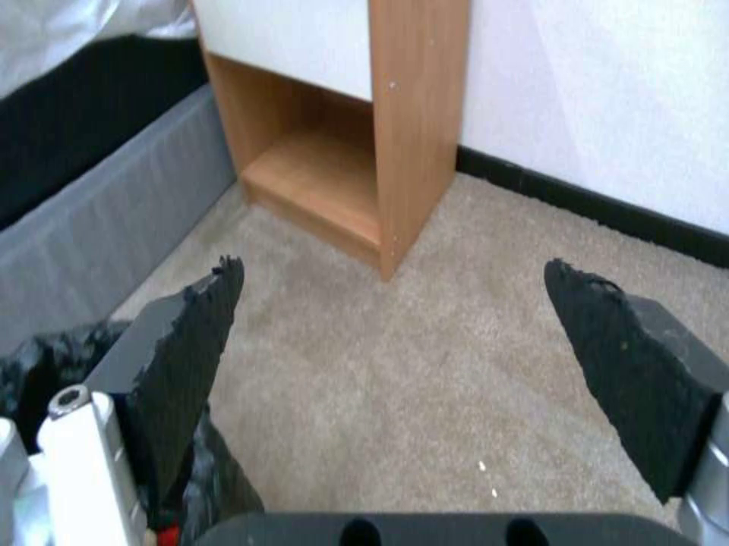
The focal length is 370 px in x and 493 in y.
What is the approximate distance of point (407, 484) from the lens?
0.497 metres

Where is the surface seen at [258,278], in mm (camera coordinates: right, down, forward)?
(-216, 7, 735)

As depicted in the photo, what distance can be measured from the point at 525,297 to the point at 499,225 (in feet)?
0.504

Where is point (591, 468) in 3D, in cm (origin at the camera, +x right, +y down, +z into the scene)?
(29.9, 19.5, 48.8)

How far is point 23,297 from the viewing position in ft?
1.904

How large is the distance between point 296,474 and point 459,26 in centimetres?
62.2

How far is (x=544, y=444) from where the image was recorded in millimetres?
510

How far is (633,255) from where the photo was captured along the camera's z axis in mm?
692

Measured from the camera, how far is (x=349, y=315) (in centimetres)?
66.3

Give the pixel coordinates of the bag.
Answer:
(45, 364)

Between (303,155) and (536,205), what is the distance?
0.522 metres

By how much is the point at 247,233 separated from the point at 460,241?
45.9 cm

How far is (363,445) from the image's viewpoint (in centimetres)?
53.0

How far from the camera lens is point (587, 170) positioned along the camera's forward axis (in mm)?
714

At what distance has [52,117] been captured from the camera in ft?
1.930

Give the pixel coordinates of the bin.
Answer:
[220,474]

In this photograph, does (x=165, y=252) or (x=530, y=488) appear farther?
(x=165, y=252)

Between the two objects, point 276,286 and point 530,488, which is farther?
point 276,286

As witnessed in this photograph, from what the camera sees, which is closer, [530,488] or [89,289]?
[530,488]
